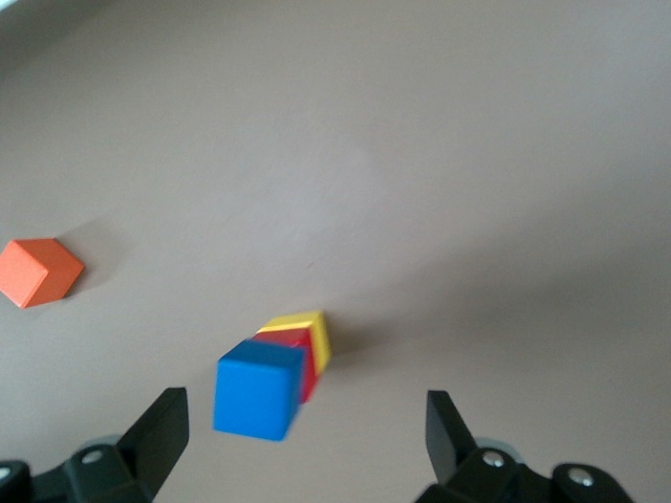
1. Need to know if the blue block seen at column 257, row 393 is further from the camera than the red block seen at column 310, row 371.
Nope
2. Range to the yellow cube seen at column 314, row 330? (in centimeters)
Around 35.4 centimeters
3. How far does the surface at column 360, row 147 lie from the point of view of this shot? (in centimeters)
Around 38.1 centimeters
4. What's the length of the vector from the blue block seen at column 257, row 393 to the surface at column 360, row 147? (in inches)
Around 9.4 inches
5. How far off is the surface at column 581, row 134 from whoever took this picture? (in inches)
Around 14.0 inches
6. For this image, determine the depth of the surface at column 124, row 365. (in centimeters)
Around 43.2 centimeters
